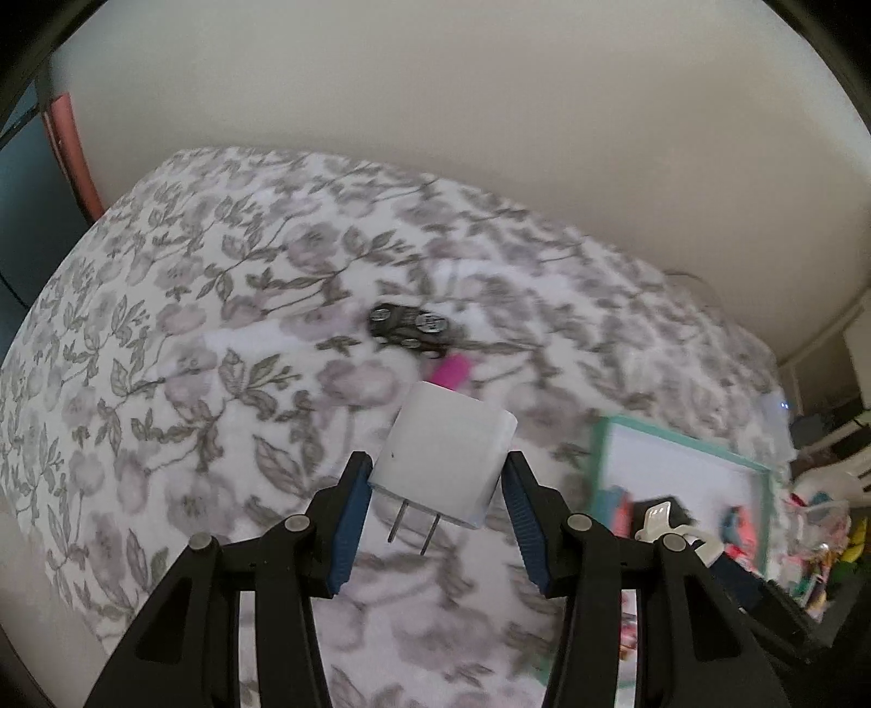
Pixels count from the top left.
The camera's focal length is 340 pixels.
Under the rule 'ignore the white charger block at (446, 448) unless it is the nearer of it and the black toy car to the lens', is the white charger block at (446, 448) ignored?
no
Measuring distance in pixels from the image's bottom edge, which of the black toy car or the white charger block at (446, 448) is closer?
the white charger block
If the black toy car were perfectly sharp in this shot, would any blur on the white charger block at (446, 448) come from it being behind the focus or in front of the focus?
in front of the focus
